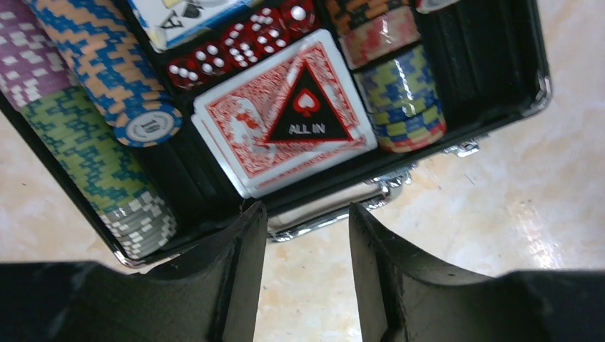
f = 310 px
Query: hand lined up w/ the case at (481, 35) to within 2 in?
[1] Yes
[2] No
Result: [2]
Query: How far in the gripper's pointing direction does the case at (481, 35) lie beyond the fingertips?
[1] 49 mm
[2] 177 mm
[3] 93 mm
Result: [3]
